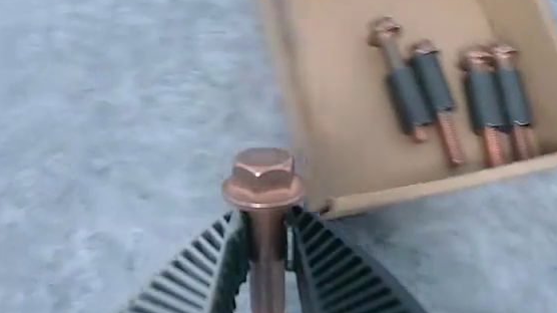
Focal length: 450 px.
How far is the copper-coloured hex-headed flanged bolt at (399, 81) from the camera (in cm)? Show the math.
Actual size ≈ 7.0 cm
Edges: (379, 17), (418, 141)
Apparent size = √((418 - 379)² + (141 - 17)²) = 130 px
Depth = focal length × actual size / apparent size = 450 × 7.0 / 130 = 24.2 cm
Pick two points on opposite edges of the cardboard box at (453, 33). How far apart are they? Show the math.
Actual size ≈ 14.3 cm
Edges: (279, 74), (548, 11)
Apparent size = √((548 - 279)² + (74 - 11)²) = 276 px
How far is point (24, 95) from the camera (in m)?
0.22
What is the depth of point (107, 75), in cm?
22.6
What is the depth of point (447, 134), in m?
0.23
